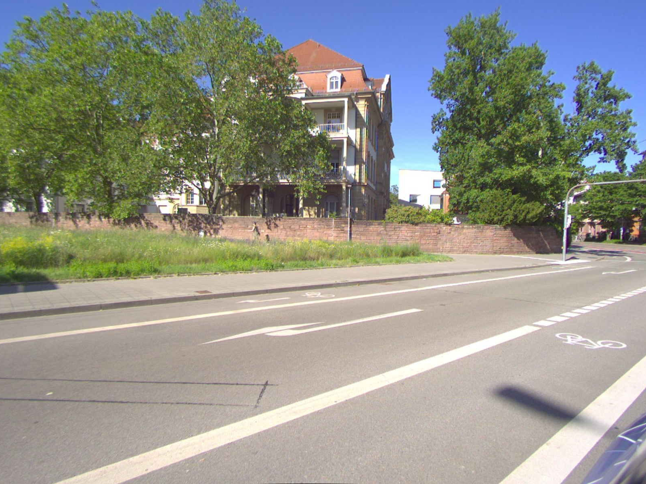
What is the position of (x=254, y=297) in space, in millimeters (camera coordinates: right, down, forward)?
(-1669, 1284, 9685)

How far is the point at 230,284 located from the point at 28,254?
18.8 ft

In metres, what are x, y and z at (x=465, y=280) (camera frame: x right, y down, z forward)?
(4.96, 1.30, 14.18)

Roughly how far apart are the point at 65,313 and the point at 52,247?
17.4 ft

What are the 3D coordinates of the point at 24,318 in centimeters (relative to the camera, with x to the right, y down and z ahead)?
(-521, 128, 682)

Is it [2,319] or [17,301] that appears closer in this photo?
[2,319]

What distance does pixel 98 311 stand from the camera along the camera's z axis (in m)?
7.58

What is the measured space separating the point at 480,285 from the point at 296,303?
6.81 metres

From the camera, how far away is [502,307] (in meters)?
8.87

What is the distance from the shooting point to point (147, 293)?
897cm

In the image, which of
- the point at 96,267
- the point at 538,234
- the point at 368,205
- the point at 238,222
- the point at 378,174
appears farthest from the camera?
the point at 378,174

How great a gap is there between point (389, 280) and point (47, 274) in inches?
398

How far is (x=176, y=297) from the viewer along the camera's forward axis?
29.2ft

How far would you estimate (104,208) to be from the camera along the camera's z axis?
115ft

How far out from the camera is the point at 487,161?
3421 cm

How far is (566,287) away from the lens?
12772mm

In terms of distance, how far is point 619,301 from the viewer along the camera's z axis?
393 inches

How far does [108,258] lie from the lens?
12189 mm

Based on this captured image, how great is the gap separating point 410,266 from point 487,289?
575 centimetres

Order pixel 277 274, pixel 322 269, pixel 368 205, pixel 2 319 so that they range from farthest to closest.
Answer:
1. pixel 368 205
2. pixel 322 269
3. pixel 277 274
4. pixel 2 319

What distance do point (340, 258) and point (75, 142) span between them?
30.1 m

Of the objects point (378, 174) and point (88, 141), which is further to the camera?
point (378, 174)

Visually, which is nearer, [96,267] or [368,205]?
[96,267]
